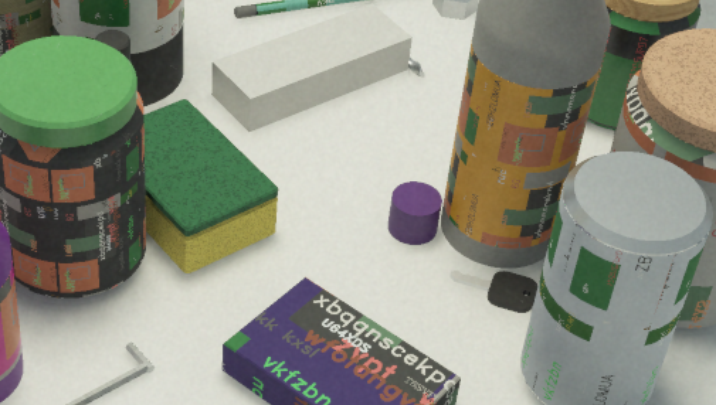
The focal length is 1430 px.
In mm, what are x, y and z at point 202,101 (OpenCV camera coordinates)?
(-92, -60, 843)

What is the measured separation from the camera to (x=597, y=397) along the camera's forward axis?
67.2 cm

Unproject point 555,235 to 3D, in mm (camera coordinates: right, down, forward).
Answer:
(88, 15, 644)

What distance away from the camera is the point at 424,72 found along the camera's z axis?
0.882 meters

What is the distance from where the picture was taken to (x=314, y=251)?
760 mm

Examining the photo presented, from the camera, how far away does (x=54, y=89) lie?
657 millimetres

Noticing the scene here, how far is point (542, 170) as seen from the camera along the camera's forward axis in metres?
0.717

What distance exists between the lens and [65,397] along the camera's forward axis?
0.673m

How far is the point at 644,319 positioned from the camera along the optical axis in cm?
63.7

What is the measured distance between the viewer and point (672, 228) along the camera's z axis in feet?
2.019
